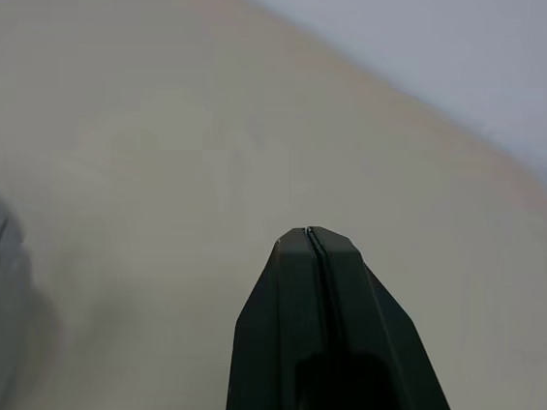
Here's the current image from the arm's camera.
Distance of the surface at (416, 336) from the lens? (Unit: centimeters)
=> Approximately 6.5 centimeters
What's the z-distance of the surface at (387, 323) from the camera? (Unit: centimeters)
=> Approximately 6.5 centimeters
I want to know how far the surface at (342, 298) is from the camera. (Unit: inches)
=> Approximately 2.6 inches
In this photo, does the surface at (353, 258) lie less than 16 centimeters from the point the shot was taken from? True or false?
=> True
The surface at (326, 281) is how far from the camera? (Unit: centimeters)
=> Approximately 7.0 centimeters
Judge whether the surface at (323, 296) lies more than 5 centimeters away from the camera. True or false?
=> True
